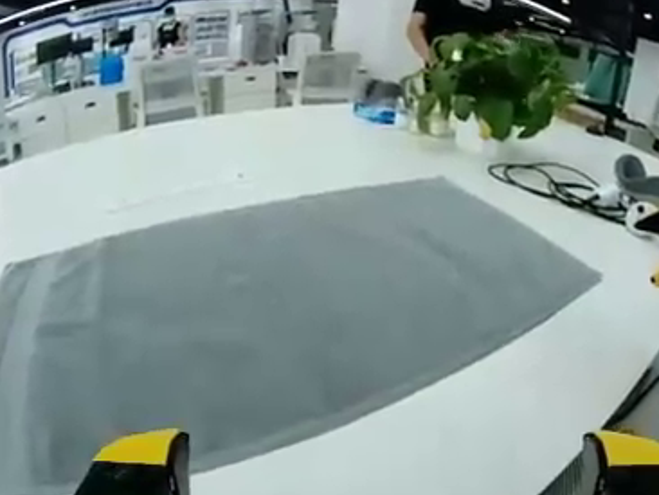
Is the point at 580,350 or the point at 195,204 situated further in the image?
the point at 195,204

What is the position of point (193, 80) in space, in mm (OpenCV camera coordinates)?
(-1051, -1221, 2513)

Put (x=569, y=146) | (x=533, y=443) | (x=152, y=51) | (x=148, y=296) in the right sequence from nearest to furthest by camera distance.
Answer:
(x=533, y=443) < (x=148, y=296) < (x=569, y=146) < (x=152, y=51)

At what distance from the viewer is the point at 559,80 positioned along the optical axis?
2.188 feet

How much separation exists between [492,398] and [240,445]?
0.184m

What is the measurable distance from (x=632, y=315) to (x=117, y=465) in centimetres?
46.4

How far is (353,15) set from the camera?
3.291 m

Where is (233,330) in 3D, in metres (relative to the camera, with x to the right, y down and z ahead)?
(-0.084, 0.069, 0.314)

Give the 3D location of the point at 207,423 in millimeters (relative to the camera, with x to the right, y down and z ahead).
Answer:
(-88, 117, 233)

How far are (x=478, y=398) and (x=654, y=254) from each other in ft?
1.495

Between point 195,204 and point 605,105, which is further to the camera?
point 605,105

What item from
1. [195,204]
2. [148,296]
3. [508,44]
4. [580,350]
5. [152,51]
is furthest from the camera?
[152,51]

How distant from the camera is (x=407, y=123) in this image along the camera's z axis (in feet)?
3.095

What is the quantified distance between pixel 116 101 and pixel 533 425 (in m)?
2.854

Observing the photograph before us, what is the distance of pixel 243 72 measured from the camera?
2.585m

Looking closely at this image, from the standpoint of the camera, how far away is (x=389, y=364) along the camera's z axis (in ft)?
0.927

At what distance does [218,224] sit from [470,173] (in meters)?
0.472

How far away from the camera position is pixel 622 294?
355mm

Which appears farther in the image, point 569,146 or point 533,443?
point 569,146

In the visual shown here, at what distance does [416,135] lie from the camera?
906 millimetres

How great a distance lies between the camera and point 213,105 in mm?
2660

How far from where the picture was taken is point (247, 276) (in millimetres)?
381

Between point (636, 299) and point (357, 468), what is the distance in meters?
0.386
